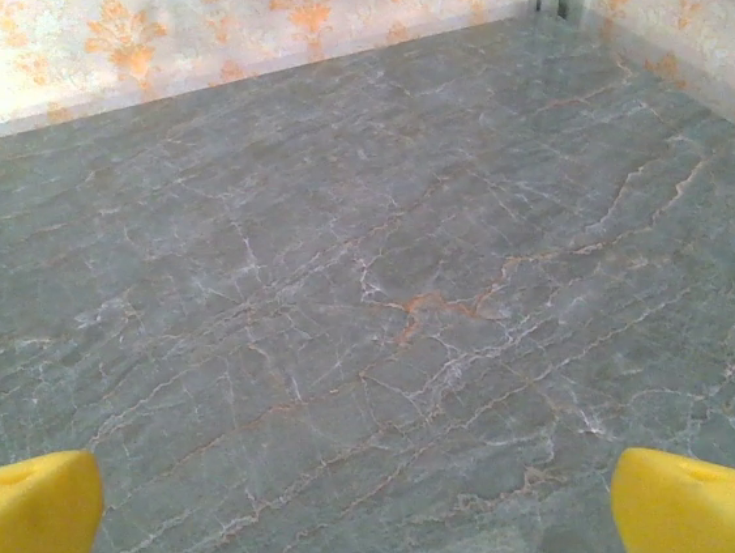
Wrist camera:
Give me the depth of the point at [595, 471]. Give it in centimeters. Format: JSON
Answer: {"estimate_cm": 16.4}
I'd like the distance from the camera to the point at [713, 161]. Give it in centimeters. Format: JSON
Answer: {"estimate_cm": 26.8}
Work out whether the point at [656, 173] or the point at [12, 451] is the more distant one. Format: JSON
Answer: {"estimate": "point at [656, 173]"}
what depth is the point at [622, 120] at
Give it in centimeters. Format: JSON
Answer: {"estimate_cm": 30.2}
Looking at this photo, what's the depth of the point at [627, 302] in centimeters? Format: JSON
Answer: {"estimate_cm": 21.0}
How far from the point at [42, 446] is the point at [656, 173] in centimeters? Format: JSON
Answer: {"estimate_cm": 30.7}
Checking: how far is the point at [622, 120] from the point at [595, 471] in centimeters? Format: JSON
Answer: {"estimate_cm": 22.0}
